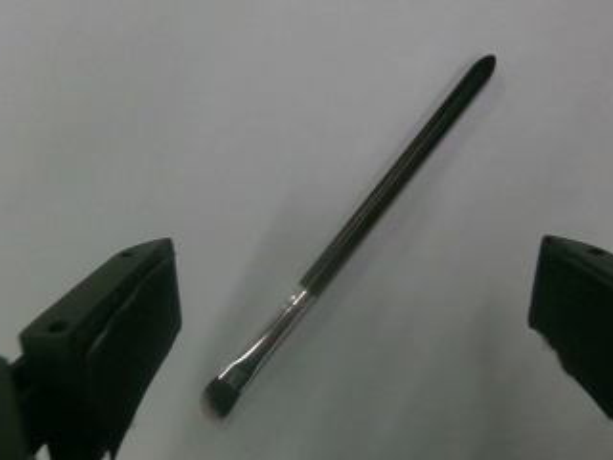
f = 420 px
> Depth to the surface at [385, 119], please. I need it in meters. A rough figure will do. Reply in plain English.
The distance from the camera to the surface at [385, 119] is 0.15 meters.
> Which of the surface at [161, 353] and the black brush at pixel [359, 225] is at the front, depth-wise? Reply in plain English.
Between the black brush at pixel [359, 225] and the surface at [161, 353], the nearer to the camera turns out to be the surface at [161, 353].
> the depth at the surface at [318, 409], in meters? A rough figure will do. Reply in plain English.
The surface at [318, 409] is at a depth of 0.14 meters.
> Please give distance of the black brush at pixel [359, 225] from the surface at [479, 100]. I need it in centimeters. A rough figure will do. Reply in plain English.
The vector from the black brush at pixel [359, 225] to the surface at [479, 100] has a length of 6 centimeters.
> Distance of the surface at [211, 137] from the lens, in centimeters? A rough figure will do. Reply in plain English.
The surface at [211, 137] appears at a camera distance of 15 centimeters.
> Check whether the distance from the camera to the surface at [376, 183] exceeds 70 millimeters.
Yes.
